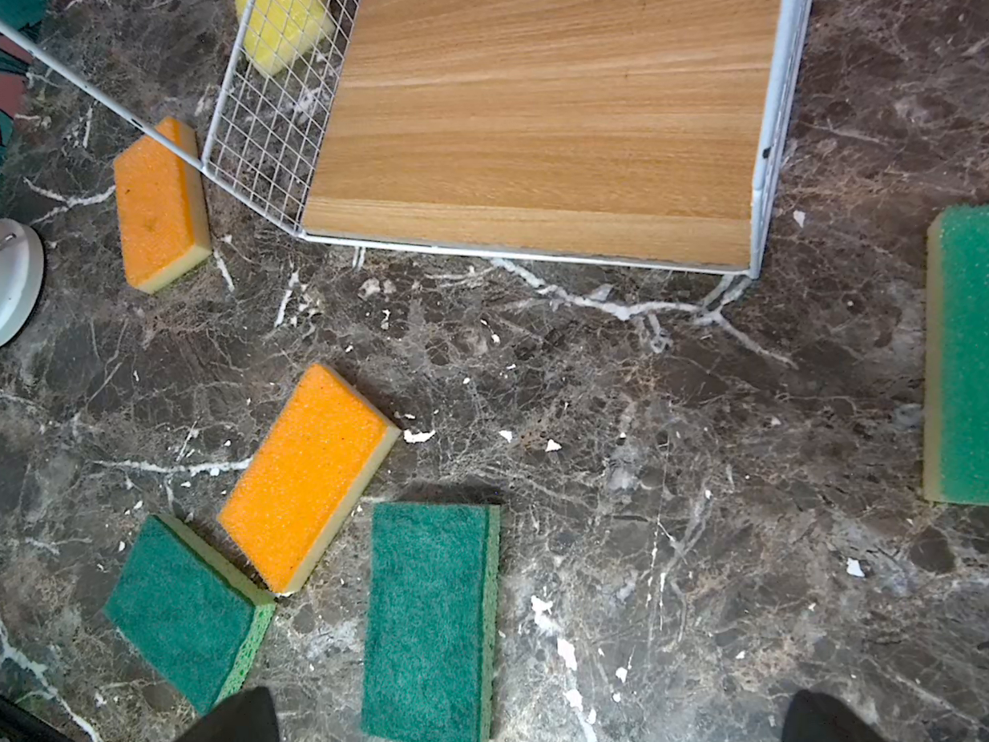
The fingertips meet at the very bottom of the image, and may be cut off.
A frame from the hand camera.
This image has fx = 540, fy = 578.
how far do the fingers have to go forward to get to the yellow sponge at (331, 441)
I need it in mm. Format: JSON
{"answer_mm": 222}
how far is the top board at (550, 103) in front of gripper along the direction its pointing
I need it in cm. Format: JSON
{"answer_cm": 29.8}
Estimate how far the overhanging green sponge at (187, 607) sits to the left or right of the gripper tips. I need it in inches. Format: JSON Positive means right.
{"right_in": -8.6}
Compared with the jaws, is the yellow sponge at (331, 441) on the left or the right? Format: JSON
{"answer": "left"}
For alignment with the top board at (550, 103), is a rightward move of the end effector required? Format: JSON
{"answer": true}
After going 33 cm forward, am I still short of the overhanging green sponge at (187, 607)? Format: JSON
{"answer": false}
